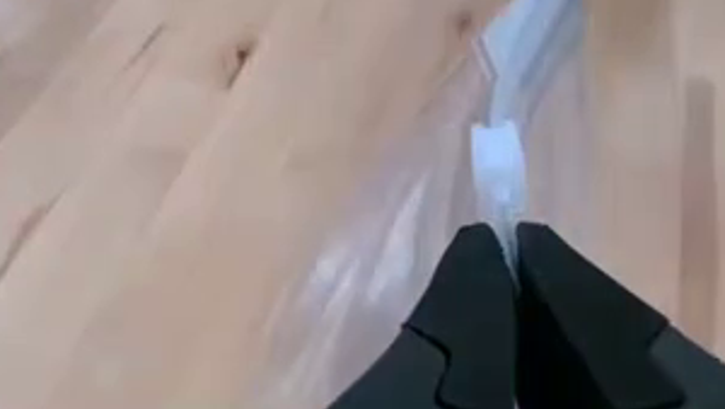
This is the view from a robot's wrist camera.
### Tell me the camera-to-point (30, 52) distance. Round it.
It's roughly 41 cm from the lens.

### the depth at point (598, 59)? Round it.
Maybe 40 cm.

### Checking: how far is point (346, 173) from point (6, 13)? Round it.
The distance is about 22 cm.

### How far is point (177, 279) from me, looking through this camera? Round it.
It's about 32 cm away.

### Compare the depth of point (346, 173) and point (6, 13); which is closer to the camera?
Should be point (346, 173).

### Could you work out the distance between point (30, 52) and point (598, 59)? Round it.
They're about 29 cm apart.

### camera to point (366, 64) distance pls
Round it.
Maybe 40 cm.

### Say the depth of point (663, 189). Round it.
Point (663, 189) sits about 34 cm away.

